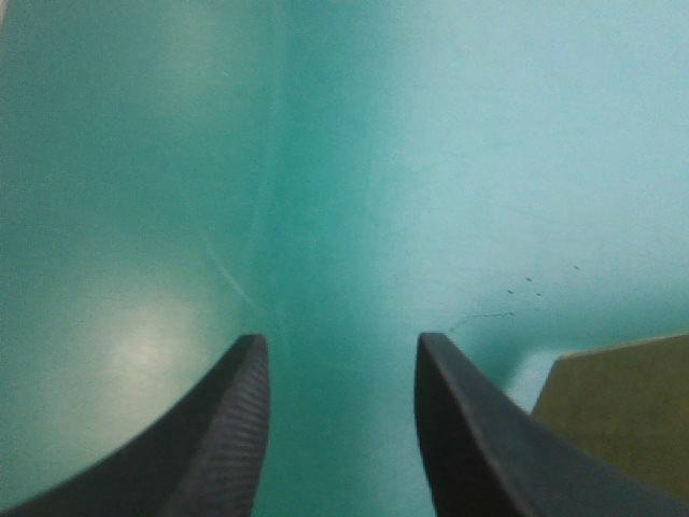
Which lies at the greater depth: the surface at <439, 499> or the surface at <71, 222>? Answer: The surface at <71, 222> sits farther back.
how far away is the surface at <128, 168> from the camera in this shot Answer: That's 34.2 cm.
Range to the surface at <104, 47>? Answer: Approximately 35.7 cm.
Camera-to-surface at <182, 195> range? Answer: About 33.7 cm from the camera.
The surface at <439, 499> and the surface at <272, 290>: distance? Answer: About 23.4 cm, straight-line.
